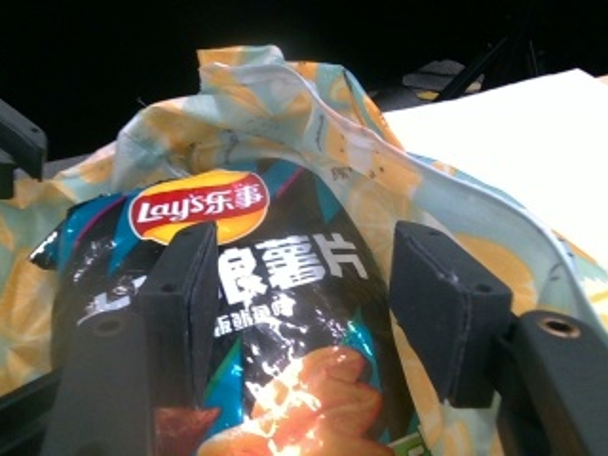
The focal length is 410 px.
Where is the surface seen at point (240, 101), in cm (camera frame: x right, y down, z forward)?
(-3.2, -6.3, 20.4)

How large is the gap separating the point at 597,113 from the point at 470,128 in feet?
0.335

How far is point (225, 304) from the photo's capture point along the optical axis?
13.6 cm

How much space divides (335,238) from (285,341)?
0.055 meters

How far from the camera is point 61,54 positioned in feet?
3.333

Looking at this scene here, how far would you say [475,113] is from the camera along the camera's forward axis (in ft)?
1.119

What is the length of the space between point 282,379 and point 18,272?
0.475 feet

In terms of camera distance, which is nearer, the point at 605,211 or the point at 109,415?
the point at 109,415

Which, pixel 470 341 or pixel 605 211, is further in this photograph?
pixel 605 211

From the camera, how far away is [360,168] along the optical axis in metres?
0.176

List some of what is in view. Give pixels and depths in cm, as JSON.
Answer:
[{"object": "yellow-patterned fabric bag", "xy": [285, 105], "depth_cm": 19.7}]

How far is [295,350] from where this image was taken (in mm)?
128

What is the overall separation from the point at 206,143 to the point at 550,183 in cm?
22.3

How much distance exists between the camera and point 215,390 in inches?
4.64

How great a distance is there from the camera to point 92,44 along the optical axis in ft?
3.371

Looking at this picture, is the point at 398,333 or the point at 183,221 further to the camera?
the point at 183,221

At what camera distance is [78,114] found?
1159 mm

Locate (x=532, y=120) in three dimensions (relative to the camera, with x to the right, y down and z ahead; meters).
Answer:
(0.176, -0.083, 0.333)
